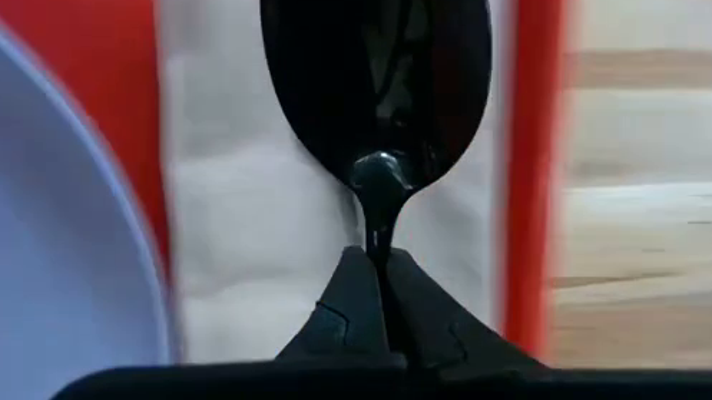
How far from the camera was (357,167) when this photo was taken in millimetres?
99

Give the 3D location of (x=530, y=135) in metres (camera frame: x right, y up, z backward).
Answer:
(0.070, 0.026, -0.186)

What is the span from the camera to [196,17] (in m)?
0.142

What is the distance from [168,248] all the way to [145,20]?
77mm

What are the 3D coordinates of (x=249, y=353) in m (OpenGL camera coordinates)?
(-0.038, -0.055, -0.166)

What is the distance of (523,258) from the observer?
19.4 cm

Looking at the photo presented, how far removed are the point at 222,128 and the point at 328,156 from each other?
6.8 centimetres

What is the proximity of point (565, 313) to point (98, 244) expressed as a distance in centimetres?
20.2

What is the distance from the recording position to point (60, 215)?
140mm

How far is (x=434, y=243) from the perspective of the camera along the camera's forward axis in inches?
7.33

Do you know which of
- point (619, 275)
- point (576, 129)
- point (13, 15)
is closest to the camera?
point (13, 15)

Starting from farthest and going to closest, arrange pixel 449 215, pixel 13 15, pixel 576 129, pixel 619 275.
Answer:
1. pixel 619 275
2. pixel 576 129
3. pixel 449 215
4. pixel 13 15

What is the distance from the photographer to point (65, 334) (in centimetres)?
14.7

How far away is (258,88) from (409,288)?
0.098 metres

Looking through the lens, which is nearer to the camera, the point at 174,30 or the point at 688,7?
the point at 174,30

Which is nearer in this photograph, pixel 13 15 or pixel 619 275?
pixel 13 15

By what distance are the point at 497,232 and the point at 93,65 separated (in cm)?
16.1

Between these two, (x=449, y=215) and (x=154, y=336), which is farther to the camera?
(x=449, y=215)

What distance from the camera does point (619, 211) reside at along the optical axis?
22.4cm

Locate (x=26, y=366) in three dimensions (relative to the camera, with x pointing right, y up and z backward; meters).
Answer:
(-0.106, -0.054, -0.146)

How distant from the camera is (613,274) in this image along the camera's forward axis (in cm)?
22.9

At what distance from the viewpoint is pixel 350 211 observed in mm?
176

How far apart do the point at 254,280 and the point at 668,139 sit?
205mm
